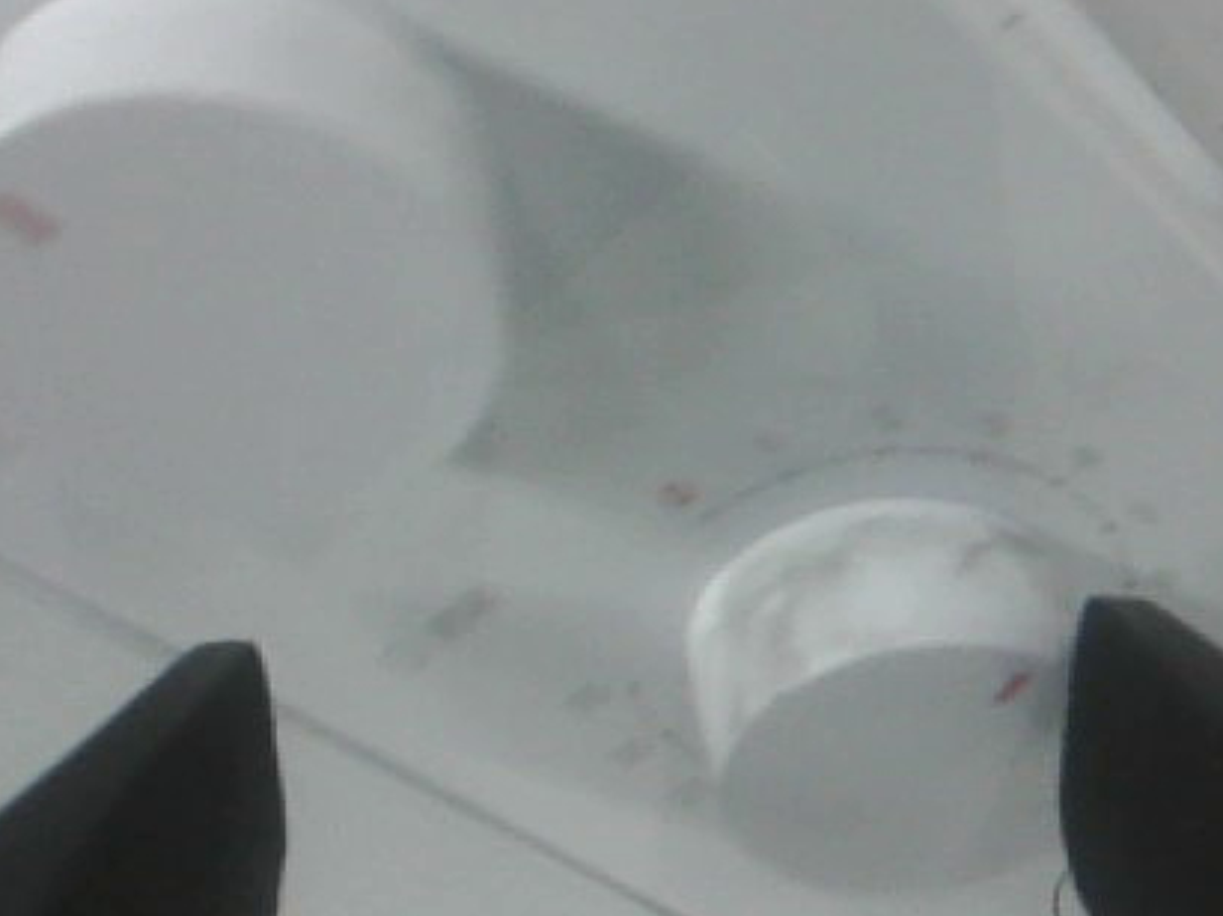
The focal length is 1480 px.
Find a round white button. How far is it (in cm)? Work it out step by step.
Location: (200, 239)
Edges: (107, 482), (344, 8)
Apparent span = √((344 - 107)² + (482 - 8)²) = 530 px
Physical span ≈ 3.6 cm
Distance from the camera = focal length · physical span / apparent span = 1480 · 3.6 / 530 = 10.1 cm
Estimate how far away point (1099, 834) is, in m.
0.107
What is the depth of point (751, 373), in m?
0.121
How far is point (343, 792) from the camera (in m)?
0.149
